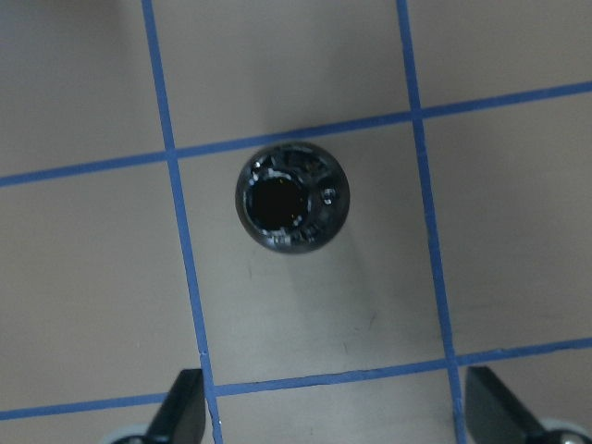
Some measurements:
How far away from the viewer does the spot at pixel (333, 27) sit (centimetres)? That's 40.3 cm.
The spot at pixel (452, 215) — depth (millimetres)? About 409 mm from the camera.
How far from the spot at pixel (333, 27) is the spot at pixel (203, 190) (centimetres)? Around 19.8 cm, point to point.
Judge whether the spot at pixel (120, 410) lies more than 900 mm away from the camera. no
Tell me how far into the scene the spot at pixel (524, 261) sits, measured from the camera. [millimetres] Roughly 409 mm from the viewpoint.
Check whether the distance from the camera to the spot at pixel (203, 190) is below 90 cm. yes
